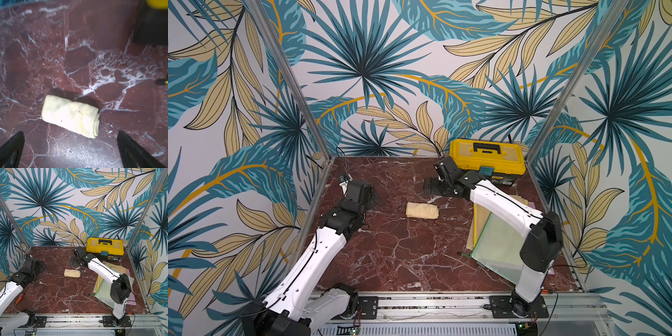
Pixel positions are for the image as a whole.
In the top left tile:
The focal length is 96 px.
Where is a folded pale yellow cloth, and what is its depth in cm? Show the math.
Location: (70, 115)
Edge pixels: (43, 104), (98, 124)
Span in the image = sqrt((98 - 43)**2 + (124 - 104)**2) = 59 px
Physical span ~ 14.4 cm
Distance from the camera = focal length * physical span / span in the image = 96 * 14.4 / 59 = 23.4 cm
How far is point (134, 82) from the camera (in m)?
0.245
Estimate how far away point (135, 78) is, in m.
0.246
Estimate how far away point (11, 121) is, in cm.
33.8
